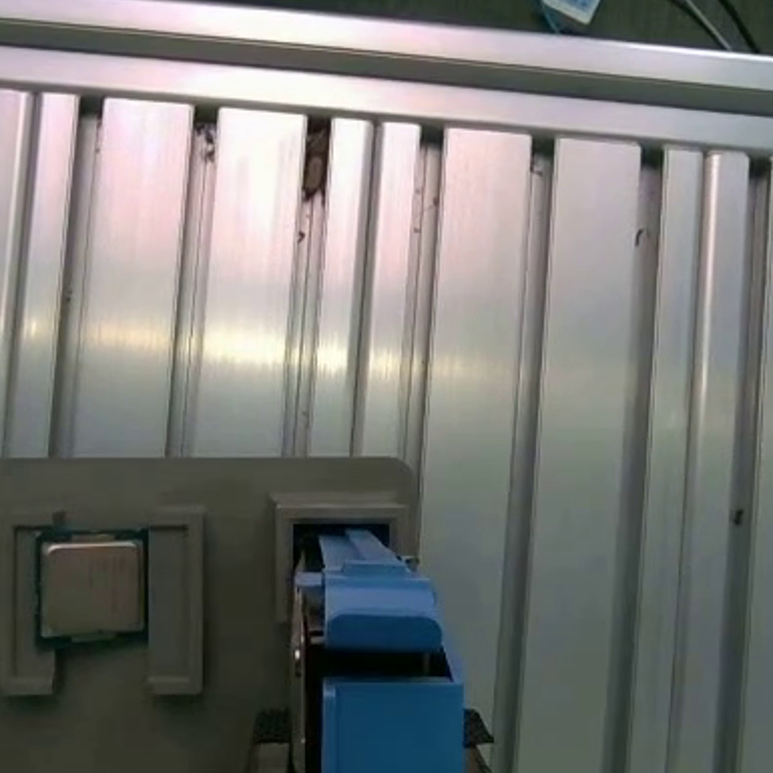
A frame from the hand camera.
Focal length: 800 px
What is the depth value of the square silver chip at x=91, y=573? 25.3 centimetres
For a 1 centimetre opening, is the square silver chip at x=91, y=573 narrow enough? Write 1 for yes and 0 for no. 0
